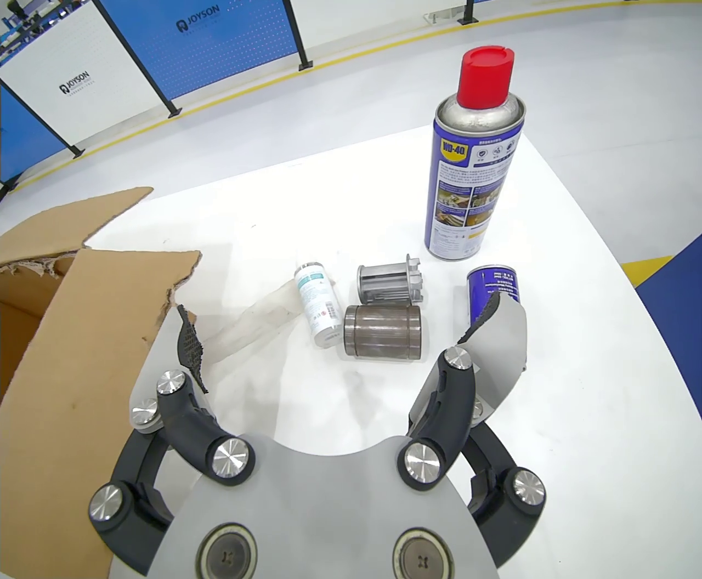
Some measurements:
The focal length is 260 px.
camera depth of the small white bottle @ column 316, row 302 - 29.1cm
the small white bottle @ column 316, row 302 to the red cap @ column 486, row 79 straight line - 23.7cm
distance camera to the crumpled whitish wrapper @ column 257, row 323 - 33.8cm
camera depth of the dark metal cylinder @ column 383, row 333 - 24.3cm
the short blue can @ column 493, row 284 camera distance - 23.6cm
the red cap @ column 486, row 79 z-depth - 16.1cm
